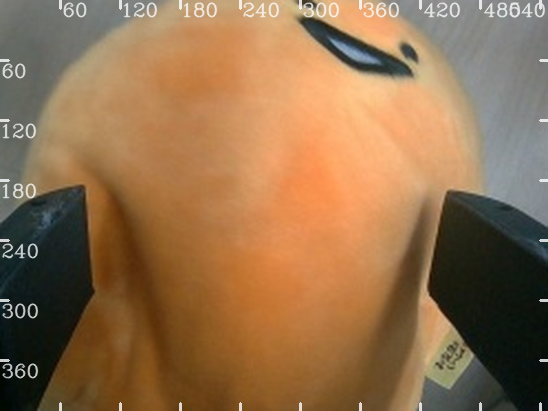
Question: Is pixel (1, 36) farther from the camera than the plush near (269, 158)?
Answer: yes

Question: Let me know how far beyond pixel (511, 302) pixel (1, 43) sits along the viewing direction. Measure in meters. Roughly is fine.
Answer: 0.13 m

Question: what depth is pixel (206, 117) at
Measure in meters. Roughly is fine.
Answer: 0.10 m

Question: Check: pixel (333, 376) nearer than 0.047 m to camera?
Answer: no

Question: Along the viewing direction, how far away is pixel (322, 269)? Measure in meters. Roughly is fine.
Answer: 0.09 m

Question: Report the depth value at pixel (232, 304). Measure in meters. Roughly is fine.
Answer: 0.09 m

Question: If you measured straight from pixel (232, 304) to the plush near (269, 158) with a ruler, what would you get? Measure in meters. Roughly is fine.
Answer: 0.03 m

